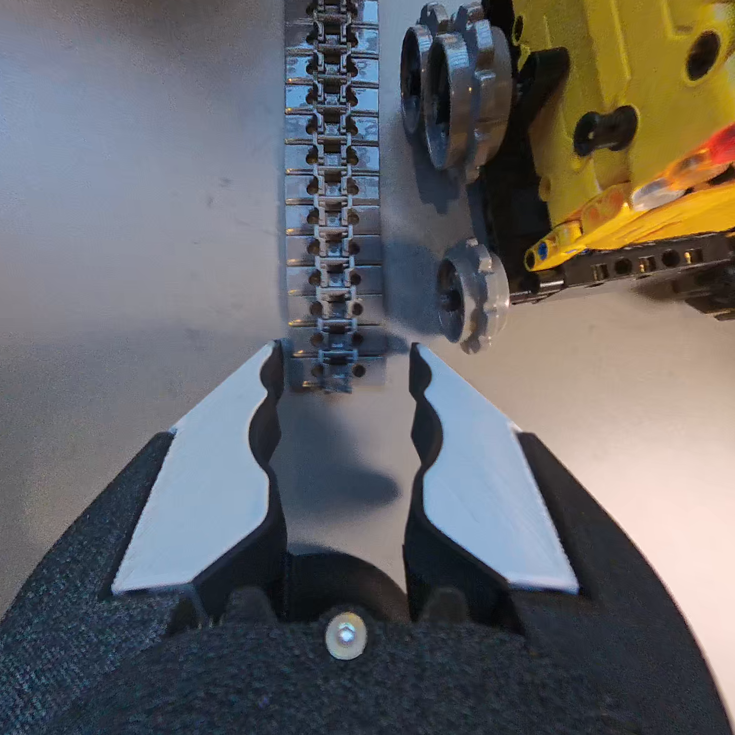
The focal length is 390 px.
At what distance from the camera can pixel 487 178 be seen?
5.60 inches

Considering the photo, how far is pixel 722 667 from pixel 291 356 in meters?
0.217

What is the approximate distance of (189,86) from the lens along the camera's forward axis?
0.158 meters

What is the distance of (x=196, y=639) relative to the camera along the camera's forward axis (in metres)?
0.048

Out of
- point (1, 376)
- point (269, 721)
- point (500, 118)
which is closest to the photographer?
point (269, 721)

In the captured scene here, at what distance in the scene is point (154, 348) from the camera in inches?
5.85

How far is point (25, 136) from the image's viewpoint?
15.0 cm

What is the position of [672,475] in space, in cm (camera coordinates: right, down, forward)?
(12.6, 4.6, 16.5)

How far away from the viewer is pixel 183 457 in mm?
82

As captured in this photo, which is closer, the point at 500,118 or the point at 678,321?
the point at 500,118

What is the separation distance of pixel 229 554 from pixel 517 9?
16.3 cm

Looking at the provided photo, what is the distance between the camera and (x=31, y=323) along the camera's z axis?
0.474ft

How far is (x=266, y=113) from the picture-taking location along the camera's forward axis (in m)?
0.160

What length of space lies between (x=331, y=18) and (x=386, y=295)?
11.3cm

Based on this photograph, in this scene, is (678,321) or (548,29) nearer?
(548,29)

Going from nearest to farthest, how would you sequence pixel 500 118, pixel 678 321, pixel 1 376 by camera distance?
pixel 500 118 → pixel 1 376 → pixel 678 321

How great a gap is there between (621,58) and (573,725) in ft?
0.358

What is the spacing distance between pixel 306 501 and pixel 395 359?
6.7 centimetres

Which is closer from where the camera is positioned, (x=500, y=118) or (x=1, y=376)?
(x=500, y=118)

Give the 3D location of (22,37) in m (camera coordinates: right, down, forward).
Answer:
(-0.136, -0.129, 0.152)

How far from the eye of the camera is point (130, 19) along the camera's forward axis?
0.157m

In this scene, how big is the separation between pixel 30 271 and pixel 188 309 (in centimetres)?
6.2

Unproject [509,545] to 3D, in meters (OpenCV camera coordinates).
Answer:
(0.024, 0.031, 0.067)
